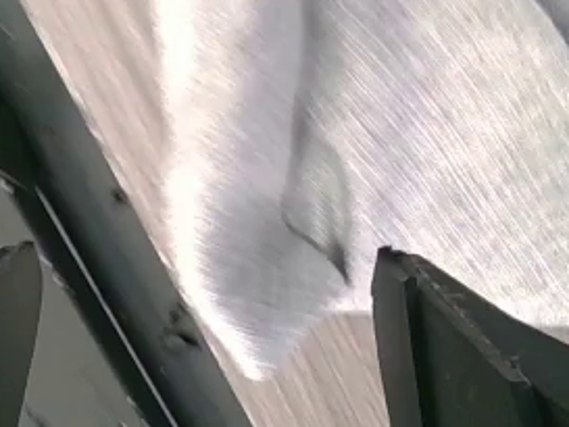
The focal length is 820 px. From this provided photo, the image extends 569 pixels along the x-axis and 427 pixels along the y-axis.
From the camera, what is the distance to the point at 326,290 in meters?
0.232

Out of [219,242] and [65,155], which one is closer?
[219,242]

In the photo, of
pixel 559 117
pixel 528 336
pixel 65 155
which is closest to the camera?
pixel 528 336

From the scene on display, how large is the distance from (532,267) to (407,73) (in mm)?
58

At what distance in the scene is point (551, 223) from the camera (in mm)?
206

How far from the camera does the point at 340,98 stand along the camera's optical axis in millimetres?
214

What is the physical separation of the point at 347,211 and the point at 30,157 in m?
0.118

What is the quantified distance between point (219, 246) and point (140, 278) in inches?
3.23

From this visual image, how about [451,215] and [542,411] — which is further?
[451,215]

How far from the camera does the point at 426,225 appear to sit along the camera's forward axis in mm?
224

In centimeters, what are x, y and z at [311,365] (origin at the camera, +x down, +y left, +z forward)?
(4.8, -0.8, 26.5)

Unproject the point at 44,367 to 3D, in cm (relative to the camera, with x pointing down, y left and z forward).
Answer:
(5.8, 9.0, 30.3)

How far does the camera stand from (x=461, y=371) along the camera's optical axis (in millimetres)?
106

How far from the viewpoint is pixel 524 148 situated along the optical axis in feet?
0.664

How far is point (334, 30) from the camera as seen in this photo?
20.6cm

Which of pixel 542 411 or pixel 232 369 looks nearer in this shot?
pixel 542 411

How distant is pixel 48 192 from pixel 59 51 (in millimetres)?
67

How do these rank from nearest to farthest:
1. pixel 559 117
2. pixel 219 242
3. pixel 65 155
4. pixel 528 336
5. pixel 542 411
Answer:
pixel 542 411 → pixel 528 336 → pixel 559 117 → pixel 219 242 → pixel 65 155

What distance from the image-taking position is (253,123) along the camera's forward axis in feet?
0.688

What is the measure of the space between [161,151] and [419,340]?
0.132 meters

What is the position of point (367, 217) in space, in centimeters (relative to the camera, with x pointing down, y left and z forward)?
(0.1, -2.3, 23.0)

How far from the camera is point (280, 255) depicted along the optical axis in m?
0.224

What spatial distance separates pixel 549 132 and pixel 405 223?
47 millimetres
